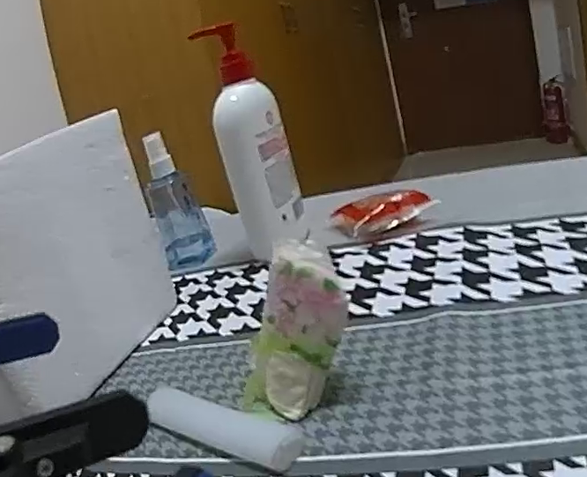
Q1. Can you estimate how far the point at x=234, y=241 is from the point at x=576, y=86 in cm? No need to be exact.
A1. 293 cm.

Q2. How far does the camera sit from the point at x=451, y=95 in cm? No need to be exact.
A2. 367 cm.

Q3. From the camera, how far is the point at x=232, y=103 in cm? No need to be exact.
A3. 41 cm.

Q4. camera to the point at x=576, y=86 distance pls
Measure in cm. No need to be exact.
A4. 277 cm.

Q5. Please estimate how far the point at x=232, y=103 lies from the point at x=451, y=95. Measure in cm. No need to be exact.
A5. 357 cm.

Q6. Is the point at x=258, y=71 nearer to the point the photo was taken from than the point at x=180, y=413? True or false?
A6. False.

